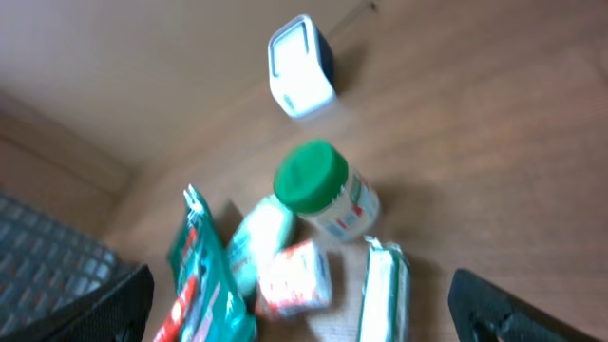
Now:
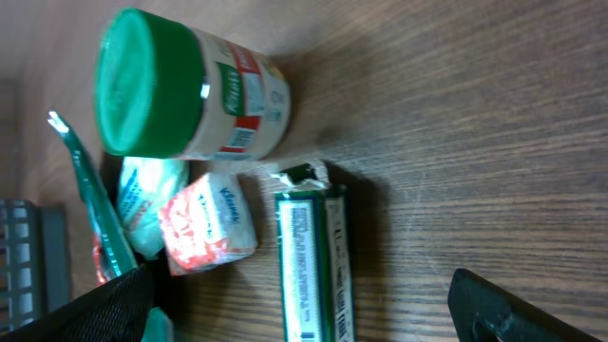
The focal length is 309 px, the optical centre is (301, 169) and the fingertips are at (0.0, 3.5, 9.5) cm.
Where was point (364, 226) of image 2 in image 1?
[418, 290]
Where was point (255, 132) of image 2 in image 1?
[357, 218]
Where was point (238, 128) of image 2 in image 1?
[351, 211]
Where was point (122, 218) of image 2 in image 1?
[227, 263]
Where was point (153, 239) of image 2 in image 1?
[247, 283]
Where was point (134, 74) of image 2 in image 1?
[313, 167]
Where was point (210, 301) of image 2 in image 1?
out of view
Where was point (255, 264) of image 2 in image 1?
[321, 319]
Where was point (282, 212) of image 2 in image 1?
[372, 259]
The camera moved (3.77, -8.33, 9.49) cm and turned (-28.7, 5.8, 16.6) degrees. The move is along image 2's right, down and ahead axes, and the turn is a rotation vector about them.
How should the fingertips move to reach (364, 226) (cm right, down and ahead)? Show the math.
Match in image 1: (418, 290)
Lens distortion: small
Without the rotation = (418, 290) rotated by (28.7, -5.8, -16.6) degrees = (385, 99)
Shift in y = 99 − 226 = -127 px
Pixels from centre = 99 − 169 = -70 px
Depth = (focal length × move down − pixels from centre × move ahead) / shift = (309 × (-8.33) − (-70) × 9.49) / (-127) = (-2573.97 − (-664.3)) / (-127) = -1909.67 / (-127) = 15.0 cm
Right of the camera = (x − centre x) × depth / focal length = (364 − 301) × 15.0 / 309 = 3.1 cm
Down from the camera = (y − centre y) × depth / focal length = (226 − 169) × 15.0 / 309 = 2.8 cm
Offset = (right, down, depth) − fingertips = (3.1, 2.8, 15.0) − (0.0, 3.5, 9.5) = (3.1, -0.7, 5.5) cm
Between the fingers? no
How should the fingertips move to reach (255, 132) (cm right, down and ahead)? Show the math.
Match in image 1: (357, 218)
Lens distortion: small
Without the rotation = (357, 218) rotated by (28.7, -5.8, -16.6) degrees = (316, 46)
Shift in y = 46 − 132 = -86 px
Pixels from centre = 46 − 169 = -123 px
Depth = (focal length × move down − pixels from centre × move ahead) / shift = (309 × (-8.33) − (-123) × 9.49) / (-86) = (-2573.97 − (-1167.27)) / (-86) = -1406.7 / (-86) = 16.4 cm
Right of the camera = (x − centre x) × depth / focal length = (255 − 301) × 16.4 / 309 = -2.4 cm
Down from the camera = (y − centre y) × depth / focal length = (132 − 169) × 16.4 / 309 = -2.0 cm
Offset = (right, down, depth) − fingertips = (-2.4, -2.0, 16.4) − (0.0, 3.5, 9.5) = (-2.4, -5.5, 6.9) cm
Between the fingers? no
